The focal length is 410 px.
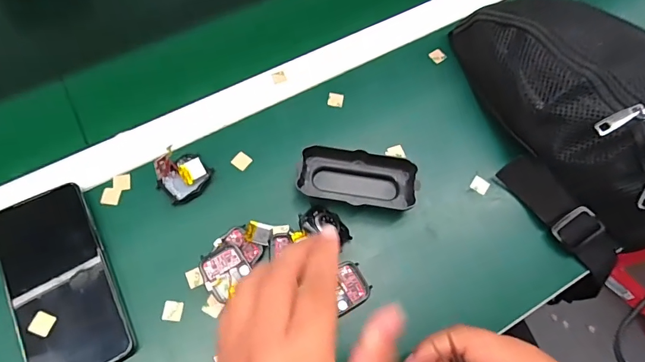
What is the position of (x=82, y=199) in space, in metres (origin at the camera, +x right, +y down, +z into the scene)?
(-0.217, 0.017, 0.368)

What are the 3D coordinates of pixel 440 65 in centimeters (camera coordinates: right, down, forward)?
(13.3, -13.0, 46.0)

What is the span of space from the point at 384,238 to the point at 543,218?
0.153 meters

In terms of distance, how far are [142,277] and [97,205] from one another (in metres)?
0.084

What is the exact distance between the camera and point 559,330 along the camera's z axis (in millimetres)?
1072

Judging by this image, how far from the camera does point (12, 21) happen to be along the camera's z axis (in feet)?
2.229

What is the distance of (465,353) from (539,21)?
312 millimetres

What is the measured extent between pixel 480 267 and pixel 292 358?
25.1cm

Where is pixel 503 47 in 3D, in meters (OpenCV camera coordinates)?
(0.177, -0.131, 0.400)

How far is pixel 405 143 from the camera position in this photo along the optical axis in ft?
1.377

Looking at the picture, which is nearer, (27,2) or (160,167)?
(160,167)

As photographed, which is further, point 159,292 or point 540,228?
point 540,228

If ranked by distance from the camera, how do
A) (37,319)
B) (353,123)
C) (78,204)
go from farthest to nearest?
(353,123)
(78,204)
(37,319)

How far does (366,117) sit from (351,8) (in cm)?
17.9

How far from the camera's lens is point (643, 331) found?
1.035 meters

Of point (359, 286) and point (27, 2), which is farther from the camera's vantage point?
point (27, 2)

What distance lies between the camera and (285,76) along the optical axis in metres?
0.438

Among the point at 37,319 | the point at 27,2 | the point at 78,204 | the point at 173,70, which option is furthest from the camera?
the point at 27,2

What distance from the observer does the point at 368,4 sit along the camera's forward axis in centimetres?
53.6

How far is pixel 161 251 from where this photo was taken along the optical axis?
0.364 m

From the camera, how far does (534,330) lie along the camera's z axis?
108.4 centimetres

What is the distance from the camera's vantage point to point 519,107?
0.395 meters

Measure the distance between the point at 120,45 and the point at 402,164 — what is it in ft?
2.194
